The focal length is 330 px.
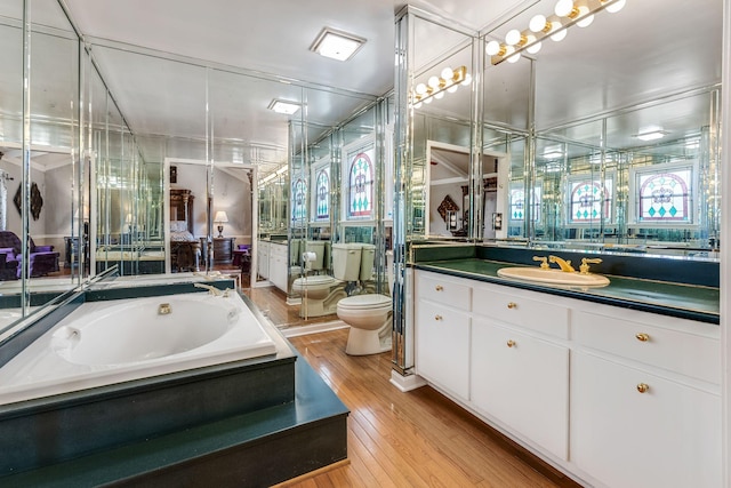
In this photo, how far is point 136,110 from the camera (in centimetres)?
326

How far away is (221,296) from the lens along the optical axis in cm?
236

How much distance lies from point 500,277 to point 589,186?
69 cm

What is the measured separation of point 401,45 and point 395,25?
0.53 ft

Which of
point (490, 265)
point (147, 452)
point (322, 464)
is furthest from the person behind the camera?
point (490, 265)

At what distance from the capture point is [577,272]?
5.86 ft

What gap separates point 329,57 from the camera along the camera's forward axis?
2746 millimetres

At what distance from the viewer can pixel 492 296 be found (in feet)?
5.55

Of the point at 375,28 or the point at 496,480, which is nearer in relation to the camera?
the point at 496,480

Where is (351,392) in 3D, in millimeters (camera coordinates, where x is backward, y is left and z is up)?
(-2180, 93, -971)

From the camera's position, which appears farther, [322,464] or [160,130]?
[160,130]

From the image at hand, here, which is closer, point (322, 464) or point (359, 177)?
point (322, 464)

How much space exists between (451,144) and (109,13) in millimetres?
2481

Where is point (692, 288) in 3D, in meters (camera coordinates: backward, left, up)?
(-1.36, -1.34, -0.18)

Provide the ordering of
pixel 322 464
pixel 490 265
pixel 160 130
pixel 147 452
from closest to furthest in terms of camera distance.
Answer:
pixel 147 452, pixel 322 464, pixel 490 265, pixel 160 130

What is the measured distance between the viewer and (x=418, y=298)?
225 cm

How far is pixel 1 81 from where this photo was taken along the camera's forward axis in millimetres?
1453

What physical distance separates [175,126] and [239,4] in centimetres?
148

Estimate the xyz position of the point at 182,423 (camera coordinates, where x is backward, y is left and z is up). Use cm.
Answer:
(-134, 73, -72)

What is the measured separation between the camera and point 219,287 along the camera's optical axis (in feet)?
8.73

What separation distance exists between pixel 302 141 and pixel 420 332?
8.02ft

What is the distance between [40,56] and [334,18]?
1.66 metres

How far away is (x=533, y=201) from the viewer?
218cm
